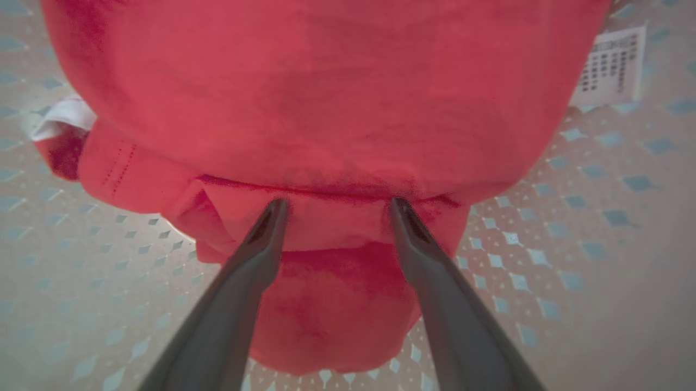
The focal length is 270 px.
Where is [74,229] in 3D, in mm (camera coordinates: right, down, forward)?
(-140, 22, 130)

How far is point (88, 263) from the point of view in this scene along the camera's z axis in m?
0.126

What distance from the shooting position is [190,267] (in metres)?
0.157

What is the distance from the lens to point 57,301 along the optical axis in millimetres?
108

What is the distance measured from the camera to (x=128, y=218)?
0.511 ft

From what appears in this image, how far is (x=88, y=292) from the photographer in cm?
11.8

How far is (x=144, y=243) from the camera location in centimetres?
15.4

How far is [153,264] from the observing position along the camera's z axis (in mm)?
148

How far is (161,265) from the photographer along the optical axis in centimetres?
15.0

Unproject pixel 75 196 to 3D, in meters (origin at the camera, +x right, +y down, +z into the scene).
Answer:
(-0.144, 0.005, 0.135)

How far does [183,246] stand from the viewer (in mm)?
166
